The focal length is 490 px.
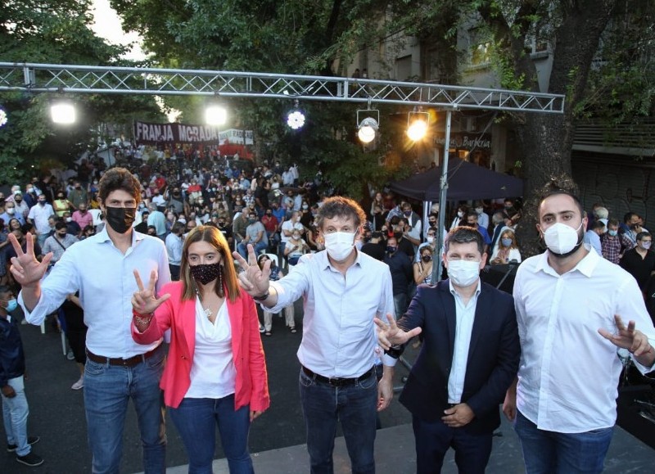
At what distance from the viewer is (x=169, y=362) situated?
281 cm

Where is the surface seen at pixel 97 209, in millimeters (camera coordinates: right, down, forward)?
(-6039, -710, 12758)

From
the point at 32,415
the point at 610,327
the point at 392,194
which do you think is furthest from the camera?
the point at 392,194

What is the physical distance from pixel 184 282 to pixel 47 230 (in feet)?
36.3

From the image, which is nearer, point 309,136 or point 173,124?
point 309,136

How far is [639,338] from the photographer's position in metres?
2.22

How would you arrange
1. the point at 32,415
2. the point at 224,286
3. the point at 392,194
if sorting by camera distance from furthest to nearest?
the point at 392,194
the point at 32,415
the point at 224,286

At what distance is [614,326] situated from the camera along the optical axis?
2.41 m

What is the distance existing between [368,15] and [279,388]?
10.3 meters

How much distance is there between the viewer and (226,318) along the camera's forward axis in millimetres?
2842

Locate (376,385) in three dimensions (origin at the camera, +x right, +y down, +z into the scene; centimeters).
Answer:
(30, 92, 302)

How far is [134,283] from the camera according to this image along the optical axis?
2926 mm

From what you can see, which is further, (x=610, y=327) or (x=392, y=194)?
(x=392, y=194)

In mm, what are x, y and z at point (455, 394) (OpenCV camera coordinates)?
(719, 882, 2721)

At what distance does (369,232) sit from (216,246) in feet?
18.7

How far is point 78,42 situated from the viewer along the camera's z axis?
16.3 meters

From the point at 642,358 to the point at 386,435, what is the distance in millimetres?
2409

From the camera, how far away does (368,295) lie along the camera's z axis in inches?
115

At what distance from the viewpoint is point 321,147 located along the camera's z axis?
12938 mm

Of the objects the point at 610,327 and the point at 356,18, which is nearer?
the point at 610,327

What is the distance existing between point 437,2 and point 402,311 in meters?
7.12

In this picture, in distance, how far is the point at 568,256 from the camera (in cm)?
256

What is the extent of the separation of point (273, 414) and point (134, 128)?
731 inches
